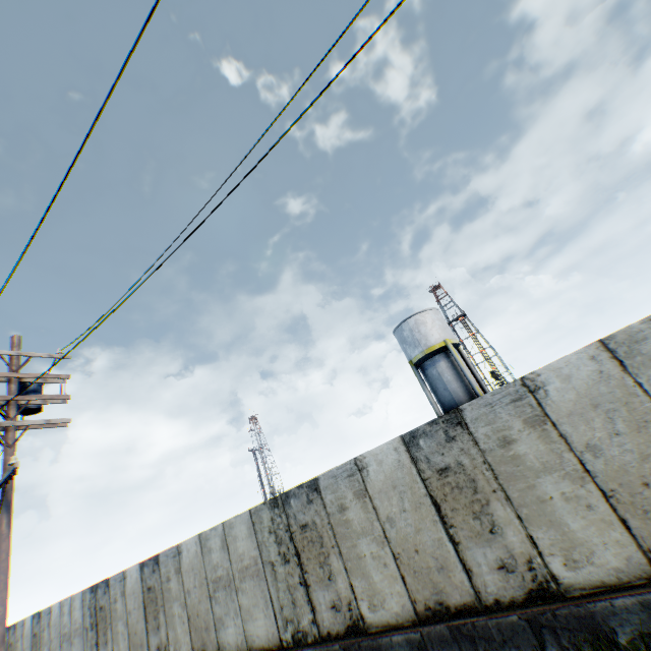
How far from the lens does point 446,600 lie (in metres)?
5.61

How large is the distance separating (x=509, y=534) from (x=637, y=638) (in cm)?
164

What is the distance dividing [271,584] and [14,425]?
719 cm

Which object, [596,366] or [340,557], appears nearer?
[596,366]

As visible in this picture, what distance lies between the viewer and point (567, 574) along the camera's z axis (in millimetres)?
4750

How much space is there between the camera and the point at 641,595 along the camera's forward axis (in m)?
4.26

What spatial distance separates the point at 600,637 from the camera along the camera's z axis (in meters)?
4.42

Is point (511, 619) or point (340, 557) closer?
point (511, 619)

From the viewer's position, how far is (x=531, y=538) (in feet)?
16.6

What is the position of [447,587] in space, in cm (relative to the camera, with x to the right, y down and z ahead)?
(210, 453, 563)

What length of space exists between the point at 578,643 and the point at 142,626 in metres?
12.4

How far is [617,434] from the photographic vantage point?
4.67 metres

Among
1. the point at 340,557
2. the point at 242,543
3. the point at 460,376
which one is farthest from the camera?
the point at 460,376

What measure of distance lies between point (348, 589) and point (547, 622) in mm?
3544

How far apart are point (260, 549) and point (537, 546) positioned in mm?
6255

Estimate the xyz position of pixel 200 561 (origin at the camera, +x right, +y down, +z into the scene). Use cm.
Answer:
(-361, 686, 944)

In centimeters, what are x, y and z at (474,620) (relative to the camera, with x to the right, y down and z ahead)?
(242, 480, 529)

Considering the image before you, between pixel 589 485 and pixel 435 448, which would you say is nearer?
pixel 589 485

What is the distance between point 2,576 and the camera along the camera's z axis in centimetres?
639

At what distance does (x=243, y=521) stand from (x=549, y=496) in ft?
23.7

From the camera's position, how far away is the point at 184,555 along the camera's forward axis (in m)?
9.91

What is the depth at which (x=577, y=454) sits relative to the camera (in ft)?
16.1

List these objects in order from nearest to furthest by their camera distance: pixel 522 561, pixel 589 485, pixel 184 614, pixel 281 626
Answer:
1. pixel 589 485
2. pixel 522 561
3. pixel 281 626
4. pixel 184 614
